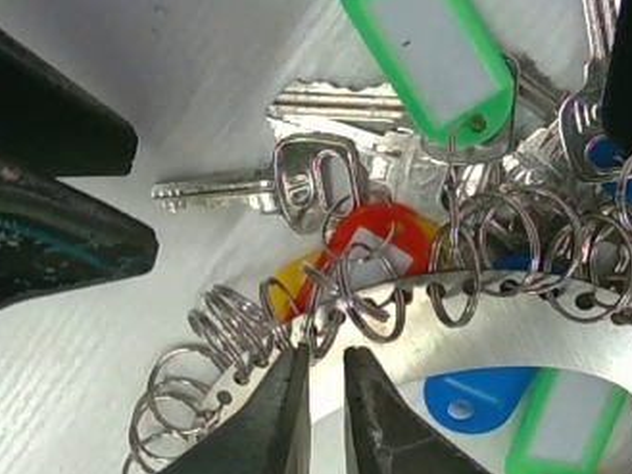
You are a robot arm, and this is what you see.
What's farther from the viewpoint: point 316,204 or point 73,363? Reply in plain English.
That's point 73,363.

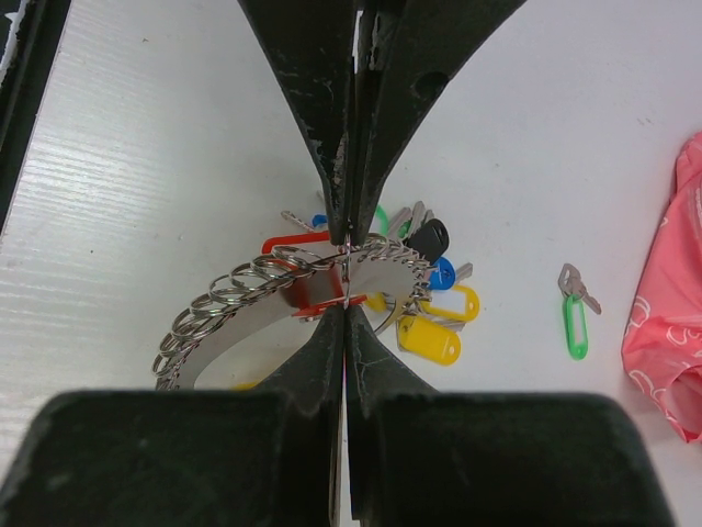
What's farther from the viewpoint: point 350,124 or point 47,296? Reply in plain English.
That's point 47,296.

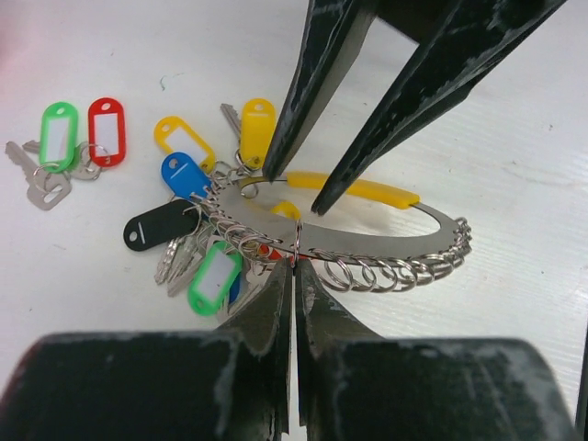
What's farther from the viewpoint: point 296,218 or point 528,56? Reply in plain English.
That's point 528,56.

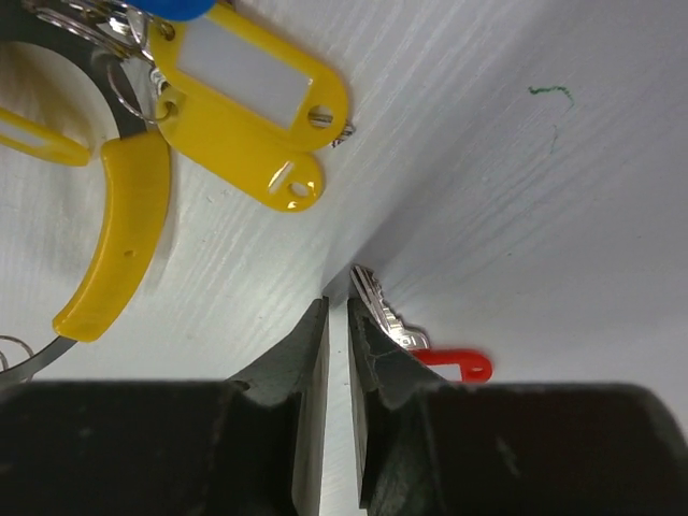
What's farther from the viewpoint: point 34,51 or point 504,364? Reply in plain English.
That's point 504,364.

